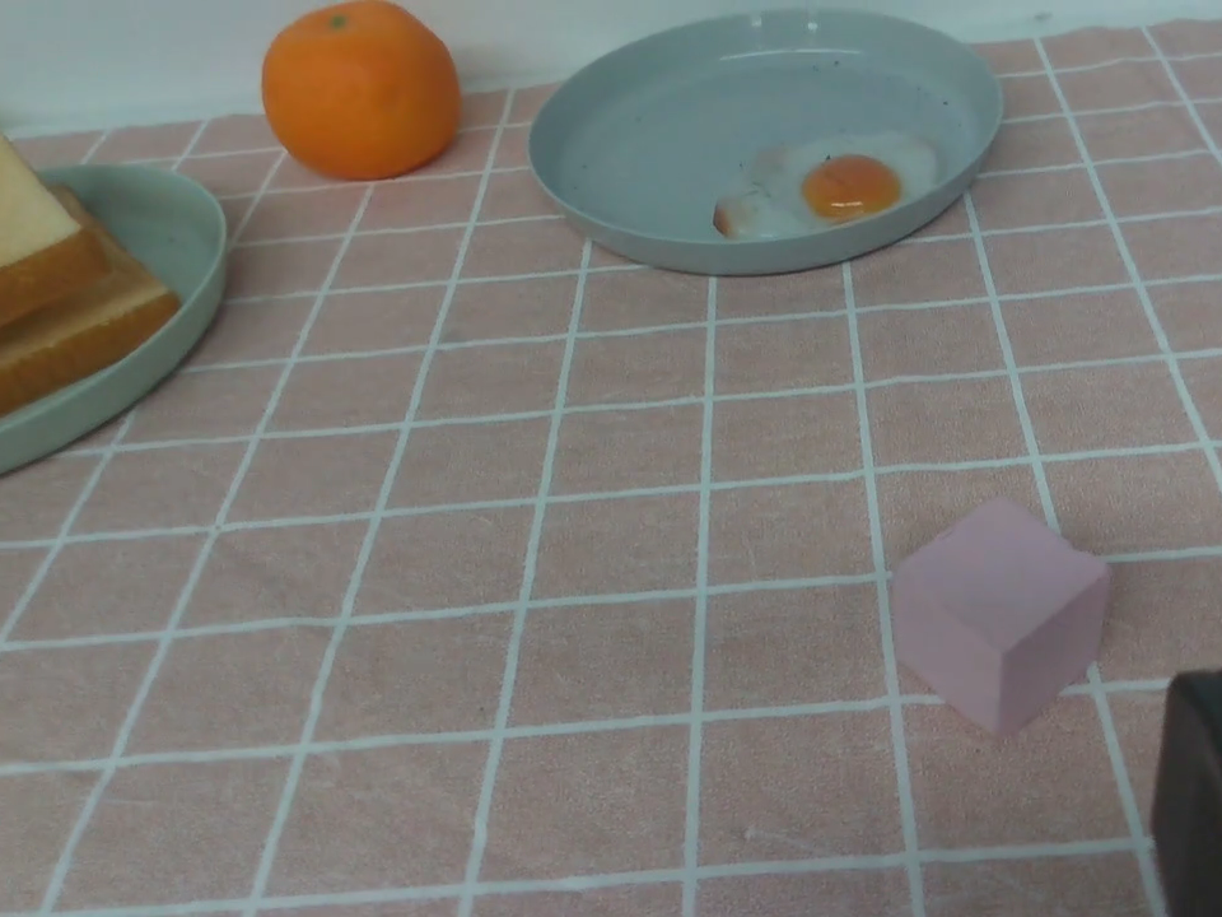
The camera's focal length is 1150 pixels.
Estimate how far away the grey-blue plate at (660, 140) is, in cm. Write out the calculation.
Actual size ≈ 18.3 cm
Opposite edges: (532, 169), (1002, 117)
Apparent size = √((1002 − 532)² + (169 − 117)²) = 473 px
Distance = focal length × actual size ÷ apparent size = 1150 × 18.3 ÷ 473 = 44.5 cm
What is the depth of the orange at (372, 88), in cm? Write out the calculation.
Actual size ≈ 7.7 cm
Opposite edges: (269, 122), (452, 62)
Apparent size = √((452 − 269)² + (122 − 62)²) = 193 px
Distance = focal length × actual size ÷ apparent size = 1150 × 7.7 ÷ 193 = 45.9 cm
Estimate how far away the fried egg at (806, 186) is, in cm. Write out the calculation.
Actual size ≈ 8.6 cm
Opposite edges: (716, 205), (939, 160)
Apparent size = √((939 − 716)² + (205 − 160)²) = 227 px
Distance = focal length × actual size ÷ apparent size = 1150 × 8.6 ÷ 227 = 43.6 cm
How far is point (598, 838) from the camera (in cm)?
25.5
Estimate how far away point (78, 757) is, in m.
0.287
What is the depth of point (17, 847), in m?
0.269
